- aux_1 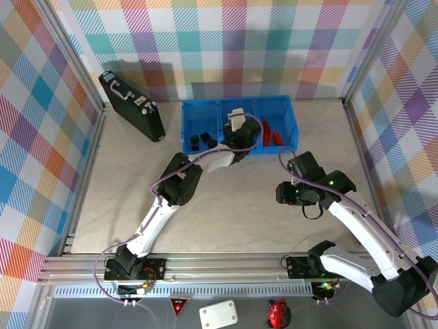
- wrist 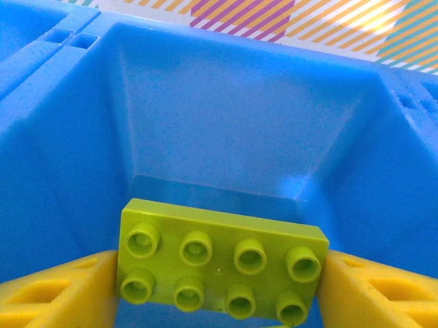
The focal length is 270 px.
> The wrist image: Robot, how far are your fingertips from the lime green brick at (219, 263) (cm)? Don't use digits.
one centimetre
